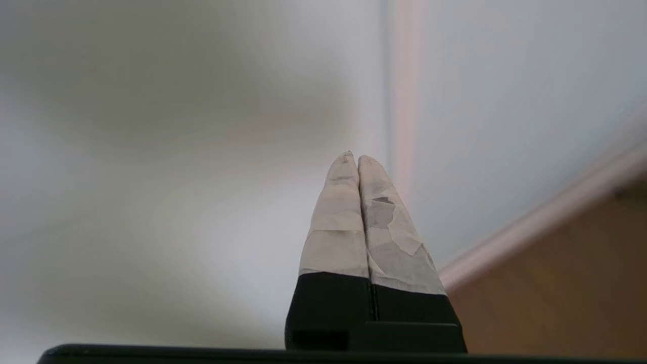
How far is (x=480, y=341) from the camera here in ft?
2.938

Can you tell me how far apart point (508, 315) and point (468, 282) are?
131mm

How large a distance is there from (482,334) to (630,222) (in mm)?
618

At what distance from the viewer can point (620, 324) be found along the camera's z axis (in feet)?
2.836

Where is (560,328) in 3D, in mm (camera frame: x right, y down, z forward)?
(649, 399, 881)

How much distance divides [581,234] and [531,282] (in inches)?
9.75

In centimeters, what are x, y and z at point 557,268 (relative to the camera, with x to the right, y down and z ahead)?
(70.8, 25.6, 97.5)

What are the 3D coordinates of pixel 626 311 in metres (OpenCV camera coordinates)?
(0.827, 0.350, 0.879)

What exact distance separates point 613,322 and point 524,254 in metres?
0.261

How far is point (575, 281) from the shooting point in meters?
0.945

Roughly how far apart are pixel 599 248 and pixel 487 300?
1.295 ft

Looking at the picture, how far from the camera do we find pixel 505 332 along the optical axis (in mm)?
897

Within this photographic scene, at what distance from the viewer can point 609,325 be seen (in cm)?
86.7

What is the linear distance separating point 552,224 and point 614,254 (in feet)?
0.635

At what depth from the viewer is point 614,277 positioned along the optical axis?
0.932 m

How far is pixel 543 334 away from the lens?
34.64 inches

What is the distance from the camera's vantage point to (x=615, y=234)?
3.291 feet

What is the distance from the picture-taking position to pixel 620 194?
107.7cm
